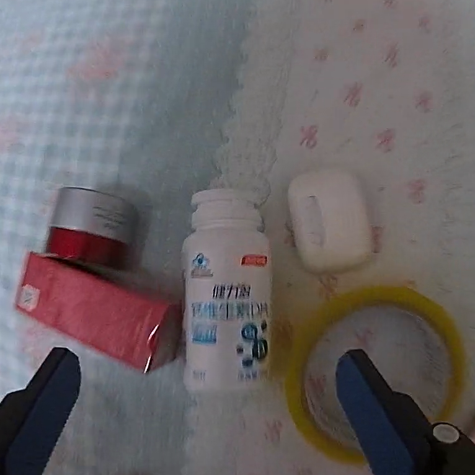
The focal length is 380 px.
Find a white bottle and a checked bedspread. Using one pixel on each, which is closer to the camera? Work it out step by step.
White bottle: pixel (227, 293), depth ≈ 18.2 cm
Checked bedspread: pixel (19, 79), depth ≈ 28.0 cm
Compare the depths: 18.2 < 28.0
Closer: white bottle
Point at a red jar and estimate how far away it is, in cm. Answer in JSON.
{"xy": [93, 228], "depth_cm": 20.9}
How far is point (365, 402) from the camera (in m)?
0.088
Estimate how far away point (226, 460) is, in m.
0.215
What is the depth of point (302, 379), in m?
0.176
